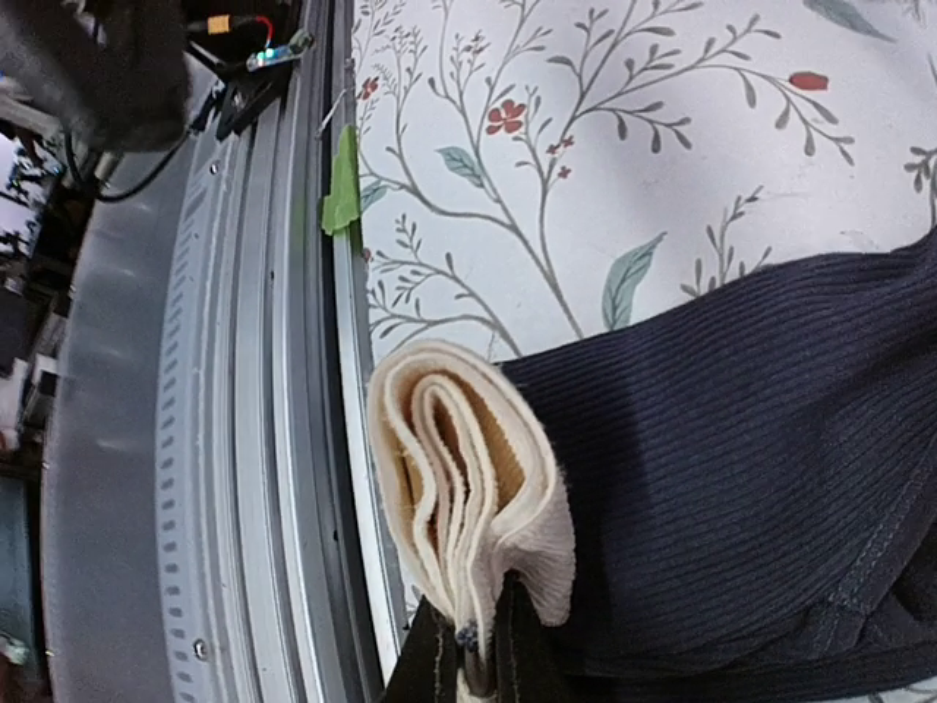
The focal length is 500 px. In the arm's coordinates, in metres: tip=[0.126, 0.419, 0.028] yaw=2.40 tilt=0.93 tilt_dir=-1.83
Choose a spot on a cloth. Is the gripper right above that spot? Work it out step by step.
Cloth: pixel (473, 491)
Spot straight below the gripper: (523, 590)
Error right in the image ≈ 0.010 m (as if seen from straight overhead; perspective puts the point's pixel left of the landing spot)
Error up in the image ≈ 0.023 m
Image right, in the arm's axes = (cos(yaw), sin(yaw)) = (cos(2.40), sin(2.40)) = (-0.737, 0.675)
Image up, in the arm's axes = (-sin(yaw), cos(yaw)) = (-0.675, -0.737)
Move = error right × image right + error up × image up = 0.010 × (-0.737, 0.675) + 0.023 × (-0.675, -0.737) = (-0.023, -0.010) m
New position = tip + move = (0.126, 0.419) + (-0.023, -0.010) = (0.103, 0.409) m
Length of the move = √((-0.023)² + (-0.010)²) = 0.025 m
Lined up (within 0.02 m)? 0.025 ≥ 0.02, so no
